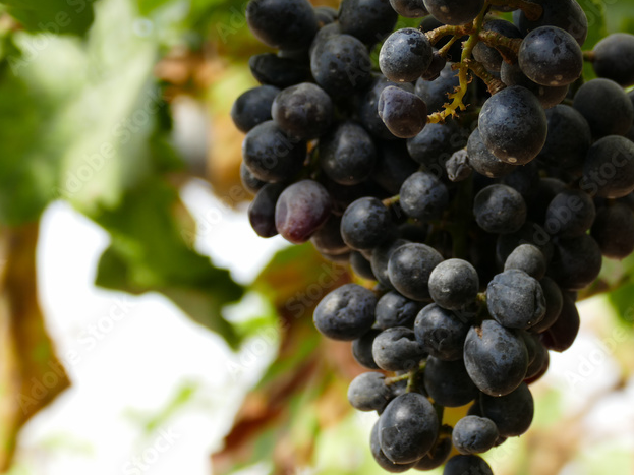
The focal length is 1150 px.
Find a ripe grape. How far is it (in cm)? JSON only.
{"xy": [408, 428], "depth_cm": 30.5}
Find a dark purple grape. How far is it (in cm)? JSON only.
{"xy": [495, 358], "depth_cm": 29.5}
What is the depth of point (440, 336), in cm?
30.6
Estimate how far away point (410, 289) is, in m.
0.312
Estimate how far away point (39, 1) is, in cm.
35.5
